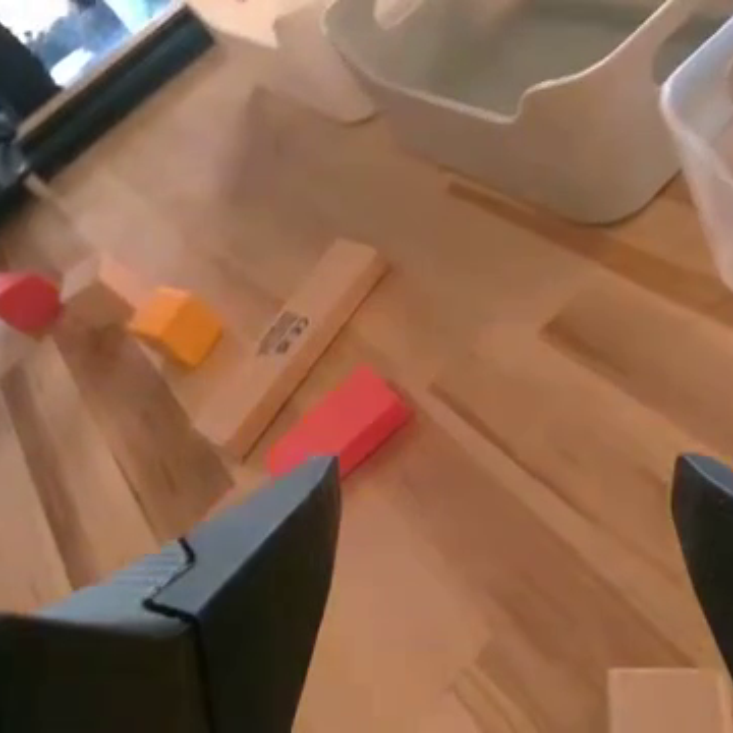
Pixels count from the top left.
**Whats the length of the pale wooden block at (237,418)
Give it in inches. Answer in a sentence.**
The maximum extent of the pale wooden block at (237,418) is roughly 4.8 inches.

**What's the spatial distance between the orange block at (178,324) and the pale wooden block at (237,418)? Give it in inches. Answer in a sentence.**
From the orange block at (178,324) to the pale wooden block at (237,418) it is 2.8 inches.

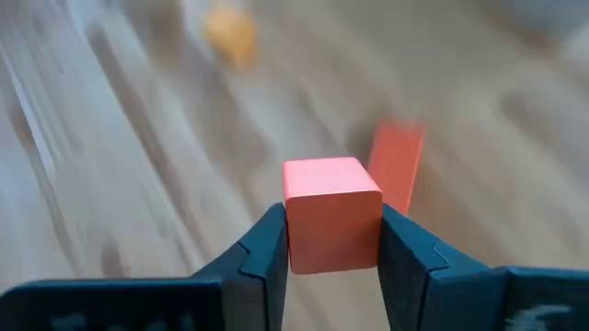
**Whats the length of the red block at (332,191)
Give it in inches. Answer in a sentence.**
The maximum extent of the red block at (332,191) is roughly 1.6 inches.

